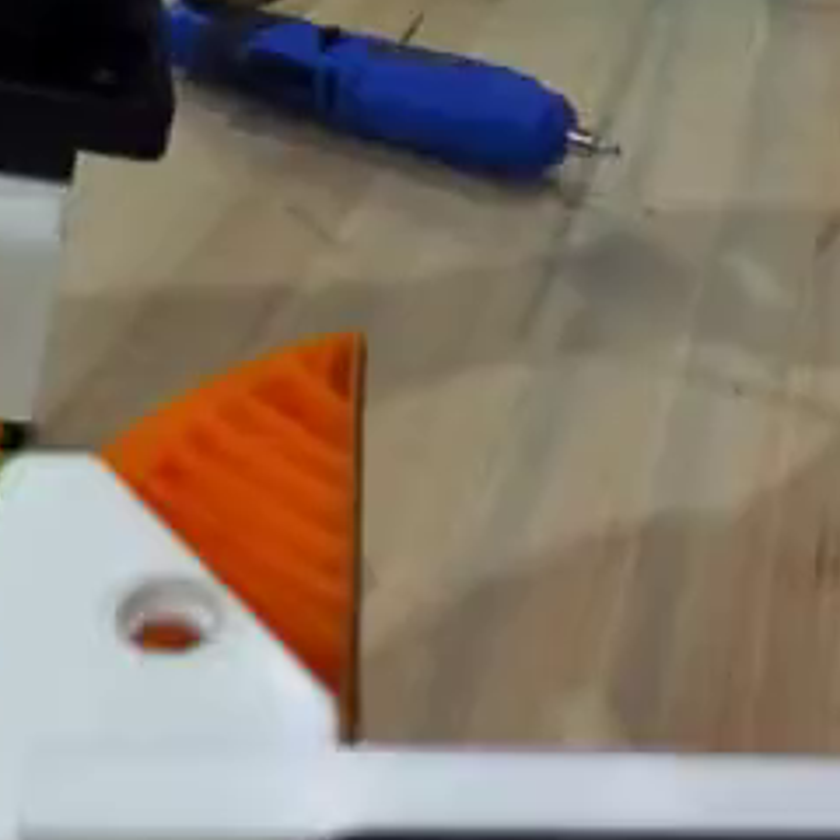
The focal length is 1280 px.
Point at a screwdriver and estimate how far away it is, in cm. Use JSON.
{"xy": [421, 99], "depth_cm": 54.4}
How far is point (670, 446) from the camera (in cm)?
42.1
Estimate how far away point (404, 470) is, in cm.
40.2
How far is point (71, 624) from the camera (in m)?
0.10
